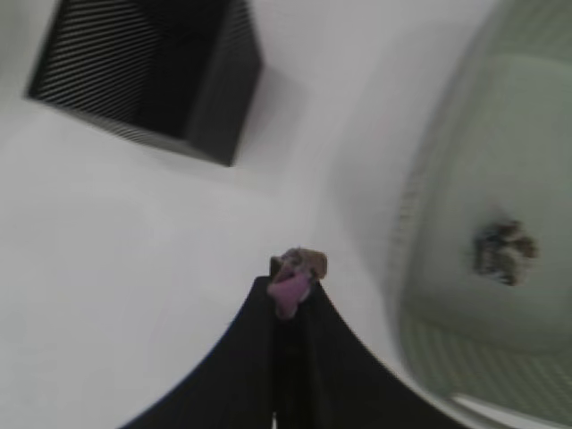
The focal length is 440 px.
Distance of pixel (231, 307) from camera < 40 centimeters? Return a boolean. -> true
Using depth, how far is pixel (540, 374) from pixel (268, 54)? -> 24.7 centimeters
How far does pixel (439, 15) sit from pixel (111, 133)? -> 22.0 centimeters
